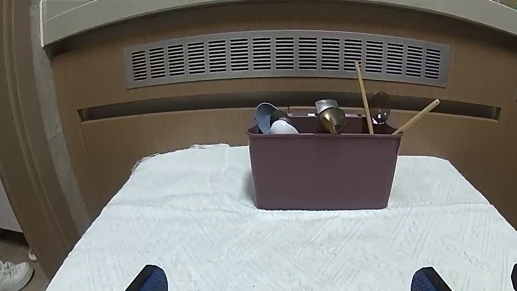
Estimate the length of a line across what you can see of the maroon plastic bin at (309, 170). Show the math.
Real size ≈ 17.5 cm
Edges: (250, 163), (396, 163)
Size in the image = 396 − 250 = 146 px
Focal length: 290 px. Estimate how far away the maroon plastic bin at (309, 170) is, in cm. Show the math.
Depth = focal length × real size / size in the image = 290 × 17.5 / 146 = 34.8 cm
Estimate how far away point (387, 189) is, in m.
0.352
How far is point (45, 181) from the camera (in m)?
0.425
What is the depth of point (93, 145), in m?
0.502
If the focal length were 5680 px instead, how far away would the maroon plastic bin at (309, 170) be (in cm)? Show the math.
Depth = focal length × real size / size in the image = 5680 × 17.5 / 146 = 680.8 cm
